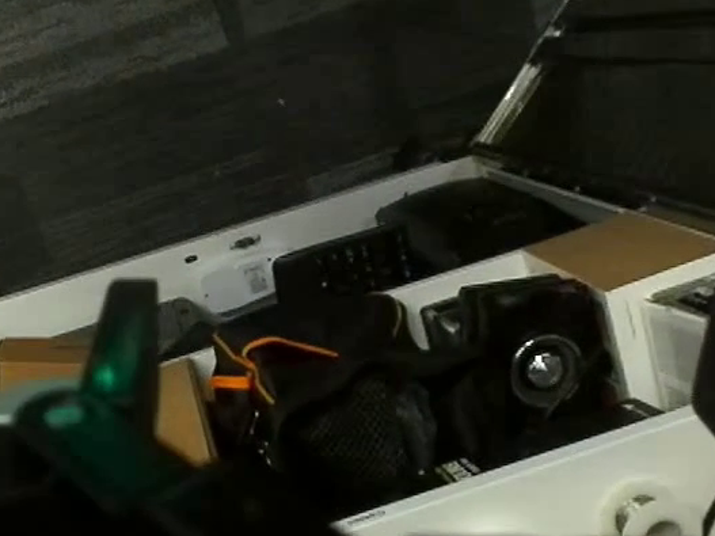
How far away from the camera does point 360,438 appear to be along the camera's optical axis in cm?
84.0

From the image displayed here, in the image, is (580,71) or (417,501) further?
(580,71)

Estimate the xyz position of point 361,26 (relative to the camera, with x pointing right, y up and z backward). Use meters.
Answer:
(0.002, 0.403, -1.677)

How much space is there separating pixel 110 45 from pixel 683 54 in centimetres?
86.0

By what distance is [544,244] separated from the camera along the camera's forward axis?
1074 millimetres

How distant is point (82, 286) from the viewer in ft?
4.761

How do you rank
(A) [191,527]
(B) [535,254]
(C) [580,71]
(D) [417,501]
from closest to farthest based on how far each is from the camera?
(A) [191,527] → (D) [417,501] → (B) [535,254] → (C) [580,71]

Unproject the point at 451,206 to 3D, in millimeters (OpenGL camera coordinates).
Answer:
(116, 78, -1303)

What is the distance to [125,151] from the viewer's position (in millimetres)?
1612

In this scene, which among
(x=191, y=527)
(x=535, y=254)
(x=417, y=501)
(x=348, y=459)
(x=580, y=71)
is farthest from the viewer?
(x=580, y=71)

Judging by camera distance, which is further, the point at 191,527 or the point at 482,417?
the point at 482,417

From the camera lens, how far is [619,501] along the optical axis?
682 mm

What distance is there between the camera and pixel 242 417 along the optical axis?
0.873 metres

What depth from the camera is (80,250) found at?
5.320ft

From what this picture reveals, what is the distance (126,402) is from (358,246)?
112.2 cm

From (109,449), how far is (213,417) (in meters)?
0.818

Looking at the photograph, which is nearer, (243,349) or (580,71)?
(243,349)

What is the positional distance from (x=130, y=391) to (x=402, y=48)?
1.627 meters

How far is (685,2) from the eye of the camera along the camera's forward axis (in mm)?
1296

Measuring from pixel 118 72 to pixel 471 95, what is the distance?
1.964 feet

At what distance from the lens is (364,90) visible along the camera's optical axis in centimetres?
169.2

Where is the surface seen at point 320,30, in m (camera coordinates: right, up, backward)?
(-0.065, 0.394, -1.660)

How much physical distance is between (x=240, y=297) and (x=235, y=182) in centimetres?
30.0
